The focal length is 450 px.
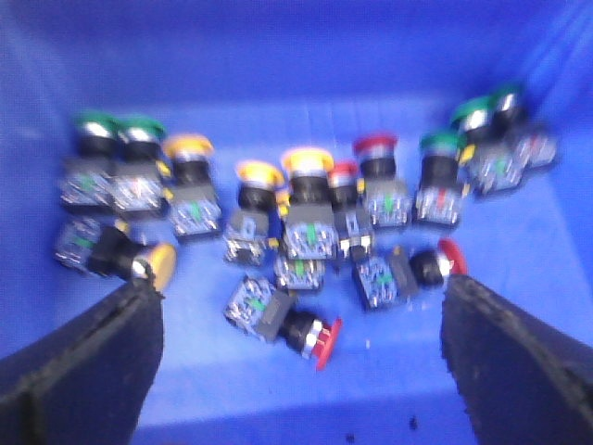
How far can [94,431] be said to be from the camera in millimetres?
80

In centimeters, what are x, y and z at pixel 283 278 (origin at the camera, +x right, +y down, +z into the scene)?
(-1.0, 5.5, 32.4)

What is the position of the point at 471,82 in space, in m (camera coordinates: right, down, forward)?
(0.155, -0.106, 0.408)

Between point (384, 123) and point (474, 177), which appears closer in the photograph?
point (474, 177)

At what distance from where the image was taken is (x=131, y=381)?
0.303 feet

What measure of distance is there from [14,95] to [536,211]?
1.302 ft

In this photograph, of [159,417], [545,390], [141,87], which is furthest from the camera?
[141,87]

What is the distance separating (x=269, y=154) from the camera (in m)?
0.390

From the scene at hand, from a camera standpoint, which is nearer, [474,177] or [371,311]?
[371,311]

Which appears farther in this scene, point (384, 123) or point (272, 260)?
point (384, 123)

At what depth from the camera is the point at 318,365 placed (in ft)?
0.988

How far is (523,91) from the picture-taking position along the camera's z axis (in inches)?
15.54

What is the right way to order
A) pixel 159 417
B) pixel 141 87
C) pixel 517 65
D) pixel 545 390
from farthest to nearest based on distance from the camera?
1. pixel 517 65
2. pixel 141 87
3. pixel 159 417
4. pixel 545 390

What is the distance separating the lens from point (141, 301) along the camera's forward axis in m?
0.095

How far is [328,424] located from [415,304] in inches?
4.18

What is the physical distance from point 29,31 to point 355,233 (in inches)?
10.11

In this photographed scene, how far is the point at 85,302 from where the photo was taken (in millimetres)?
331

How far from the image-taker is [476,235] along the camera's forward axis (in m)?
0.371

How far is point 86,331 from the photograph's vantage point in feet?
0.256

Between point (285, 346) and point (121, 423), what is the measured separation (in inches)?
9.77

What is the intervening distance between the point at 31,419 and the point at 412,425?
0.987 feet

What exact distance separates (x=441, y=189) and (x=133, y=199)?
0.234m

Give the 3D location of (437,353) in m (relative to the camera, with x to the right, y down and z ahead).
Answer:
(0.102, 0.110, 0.333)
